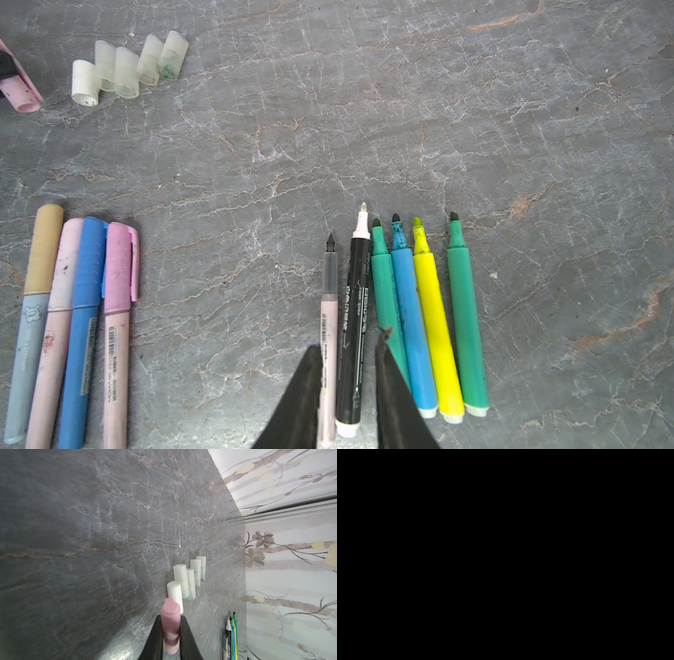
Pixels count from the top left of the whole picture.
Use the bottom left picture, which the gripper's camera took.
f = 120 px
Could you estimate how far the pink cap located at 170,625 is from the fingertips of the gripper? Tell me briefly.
It's 2.0cm.
